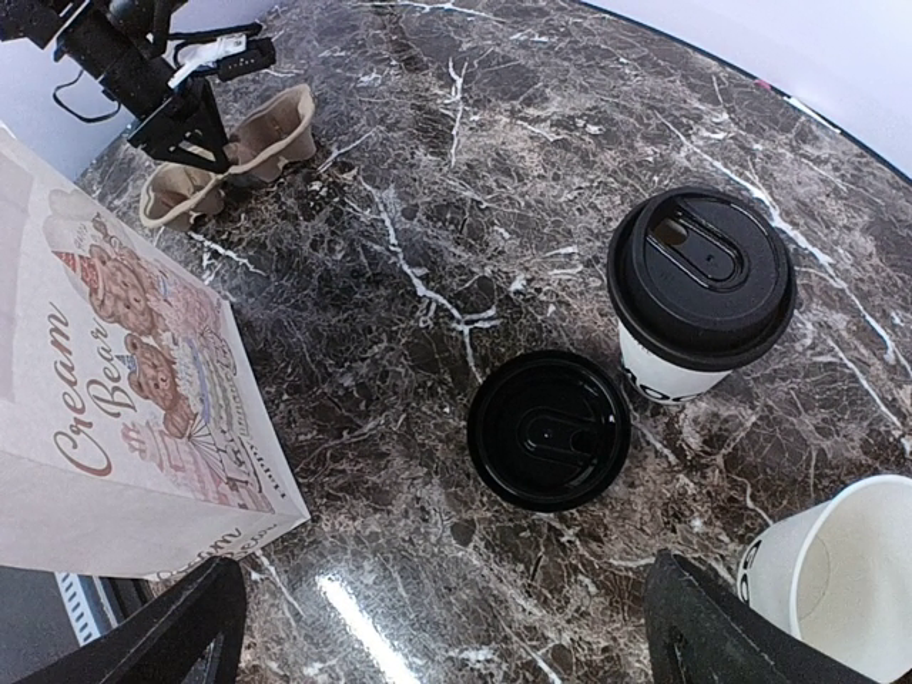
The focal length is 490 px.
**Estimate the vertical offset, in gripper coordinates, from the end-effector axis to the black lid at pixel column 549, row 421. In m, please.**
down 0.071 meters

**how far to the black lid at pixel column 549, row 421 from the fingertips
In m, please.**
around 0.190 meters

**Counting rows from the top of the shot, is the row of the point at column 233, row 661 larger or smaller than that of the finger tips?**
larger

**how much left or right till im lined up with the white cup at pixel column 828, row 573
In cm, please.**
right 22.8 centimeters

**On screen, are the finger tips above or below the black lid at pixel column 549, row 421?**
below

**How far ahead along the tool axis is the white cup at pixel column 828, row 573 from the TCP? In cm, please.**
around 6.4 centimeters

